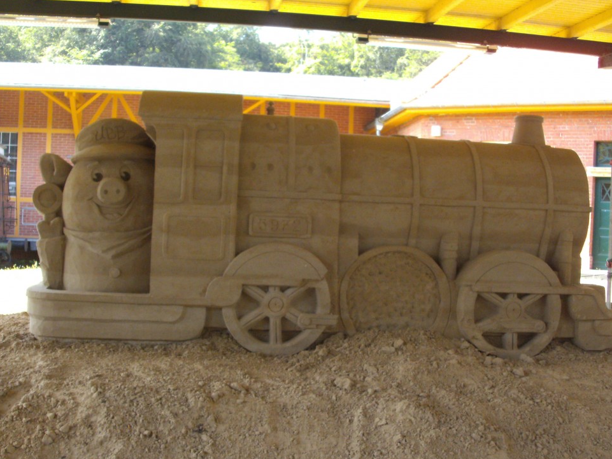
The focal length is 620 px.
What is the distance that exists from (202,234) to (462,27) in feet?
11.1

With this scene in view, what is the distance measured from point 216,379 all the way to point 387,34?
3674 mm

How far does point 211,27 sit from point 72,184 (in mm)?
40647

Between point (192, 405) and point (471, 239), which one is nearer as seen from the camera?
point (192, 405)

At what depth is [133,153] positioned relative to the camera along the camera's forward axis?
15.7 ft

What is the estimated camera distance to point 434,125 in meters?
13.6

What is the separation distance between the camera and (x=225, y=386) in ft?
12.5

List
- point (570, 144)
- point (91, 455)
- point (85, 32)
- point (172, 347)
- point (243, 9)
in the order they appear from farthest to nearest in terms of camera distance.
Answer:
1. point (85, 32)
2. point (570, 144)
3. point (243, 9)
4. point (172, 347)
5. point (91, 455)

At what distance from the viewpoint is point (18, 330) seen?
489 cm

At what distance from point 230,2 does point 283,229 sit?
7.82ft

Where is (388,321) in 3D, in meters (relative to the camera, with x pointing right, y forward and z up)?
(0.64, 4.79, -0.72)

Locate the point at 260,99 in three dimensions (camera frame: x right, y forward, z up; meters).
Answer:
(-1.05, 14.49, 3.03)

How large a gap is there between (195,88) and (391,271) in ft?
34.4

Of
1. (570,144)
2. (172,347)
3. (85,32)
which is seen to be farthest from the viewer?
(85,32)

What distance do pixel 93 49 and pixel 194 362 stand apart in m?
34.7

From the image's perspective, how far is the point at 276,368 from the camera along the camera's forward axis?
4274 mm

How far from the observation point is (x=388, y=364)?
4.22m

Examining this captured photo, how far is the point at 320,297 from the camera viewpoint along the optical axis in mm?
4583

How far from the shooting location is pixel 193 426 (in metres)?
3.54

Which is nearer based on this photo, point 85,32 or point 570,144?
point 570,144

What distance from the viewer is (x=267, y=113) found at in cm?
533

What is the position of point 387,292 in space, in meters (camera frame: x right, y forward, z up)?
(0.64, 4.82, -0.50)
